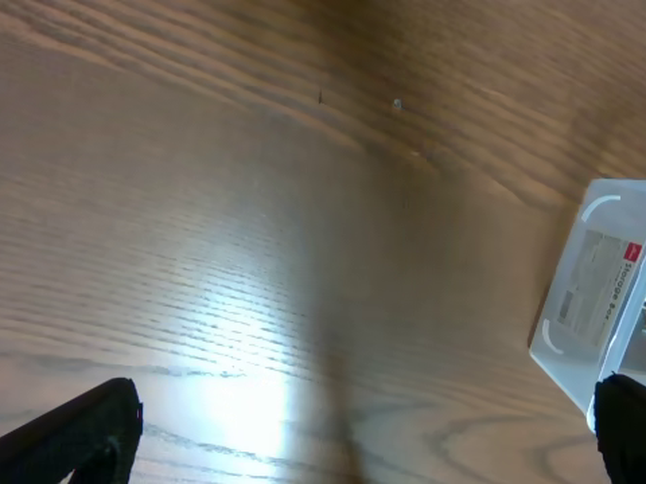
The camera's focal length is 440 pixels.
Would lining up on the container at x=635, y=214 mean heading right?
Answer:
Yes.
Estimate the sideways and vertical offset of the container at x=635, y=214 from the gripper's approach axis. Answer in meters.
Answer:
Right 0.172 m, down 0.042 m.
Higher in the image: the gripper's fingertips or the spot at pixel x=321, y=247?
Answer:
The spot at pixel x=321, y=247.
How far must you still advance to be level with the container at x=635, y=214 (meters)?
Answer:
Approximately 0.208 m.
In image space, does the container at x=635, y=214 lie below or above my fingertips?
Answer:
Above.
